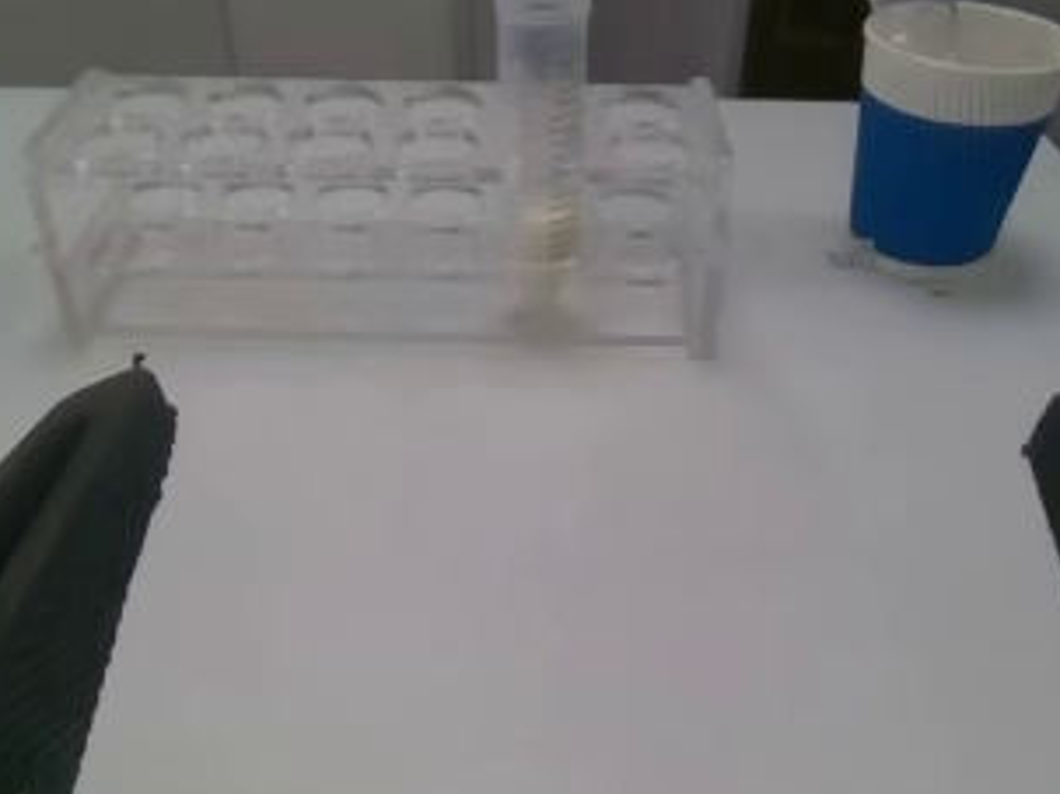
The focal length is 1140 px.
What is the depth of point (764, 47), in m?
2.62
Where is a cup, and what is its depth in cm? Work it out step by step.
Position in the image: (970, 61)
Endpoints: (954, 267), (975, 6)
Apparent span = √((975 - 954)² + (267 - 6)²) = 262 px
True span ≈ 10.0 cm
Distance = focal length × true span / apparent span = 1140 × 10.0 / 262 = 43.5 cm
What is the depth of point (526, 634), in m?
0.31
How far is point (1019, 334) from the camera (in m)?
0.43
